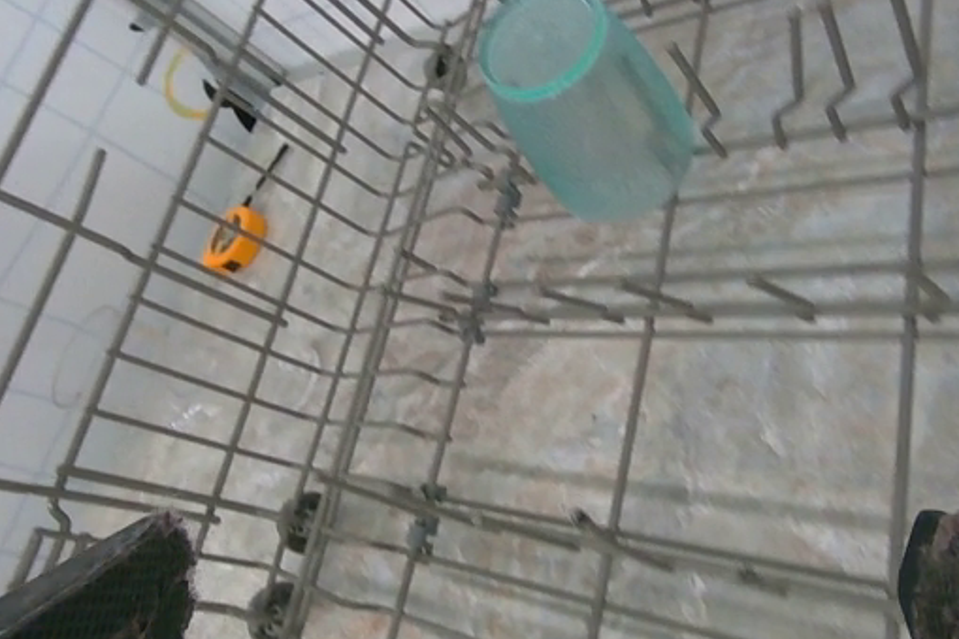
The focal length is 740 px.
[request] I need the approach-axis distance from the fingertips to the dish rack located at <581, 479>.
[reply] 215 mm.
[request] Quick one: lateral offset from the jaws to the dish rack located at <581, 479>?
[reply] Right by 22 mm.
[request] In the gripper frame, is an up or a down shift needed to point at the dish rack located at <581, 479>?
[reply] Down.
